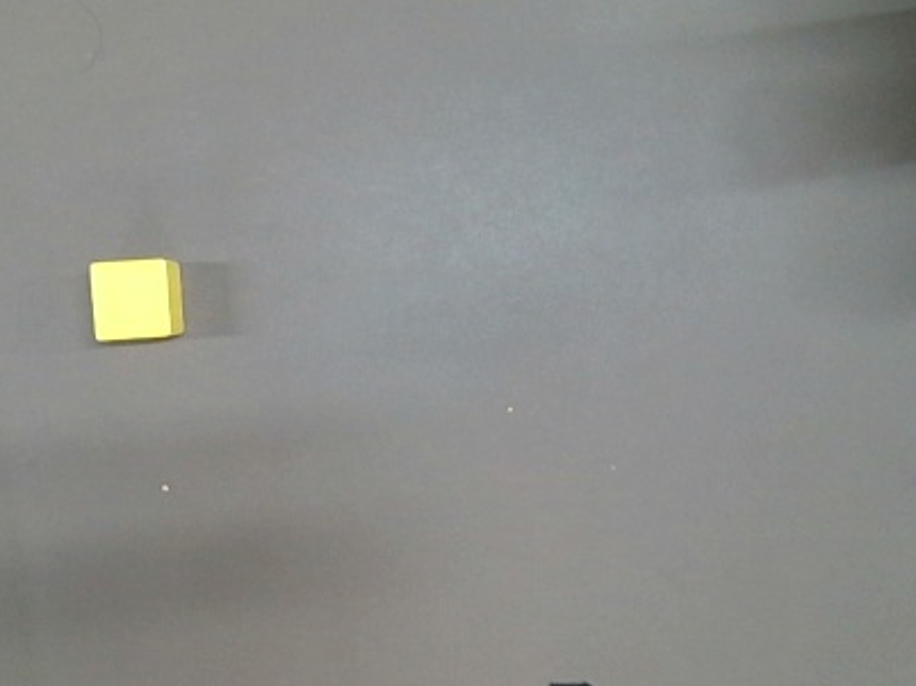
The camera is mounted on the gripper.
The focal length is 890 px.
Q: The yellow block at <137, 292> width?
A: ~5.6 cm
